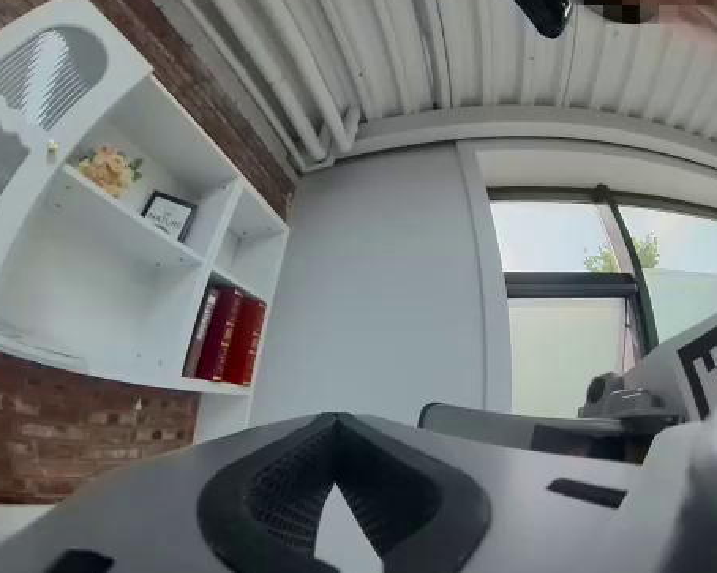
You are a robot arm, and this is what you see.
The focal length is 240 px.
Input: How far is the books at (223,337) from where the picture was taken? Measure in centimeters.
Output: 58.2 cm or so.
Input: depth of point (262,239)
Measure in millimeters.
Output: It's 923 mm away.
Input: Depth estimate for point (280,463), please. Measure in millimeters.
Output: About 63 mm from the camera.
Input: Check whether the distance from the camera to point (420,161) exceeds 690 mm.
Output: Yes
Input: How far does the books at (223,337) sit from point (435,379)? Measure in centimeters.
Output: About 74.6 cm.
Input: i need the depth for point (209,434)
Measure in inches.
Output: Roughly 25.8 in.
